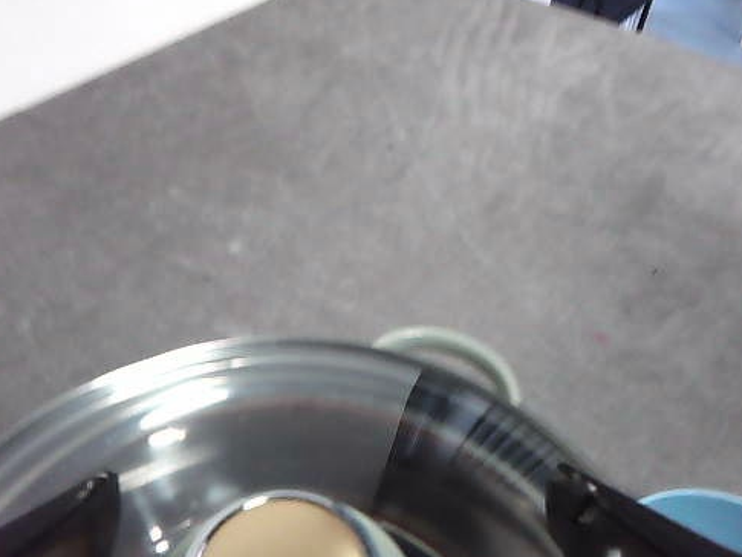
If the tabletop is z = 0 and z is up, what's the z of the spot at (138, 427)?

0.13 m

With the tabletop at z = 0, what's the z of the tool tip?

0.23 m

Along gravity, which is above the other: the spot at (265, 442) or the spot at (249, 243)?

The spot at (265, 442)

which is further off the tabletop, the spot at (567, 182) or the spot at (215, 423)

The spot at (215, 423)

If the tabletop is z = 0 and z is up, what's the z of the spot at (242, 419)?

0.12 m

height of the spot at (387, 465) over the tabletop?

0.11 m

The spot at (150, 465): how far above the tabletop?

0.12 m

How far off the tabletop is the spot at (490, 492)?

0.12 m

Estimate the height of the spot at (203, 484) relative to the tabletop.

0.11 m

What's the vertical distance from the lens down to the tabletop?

0.34 m

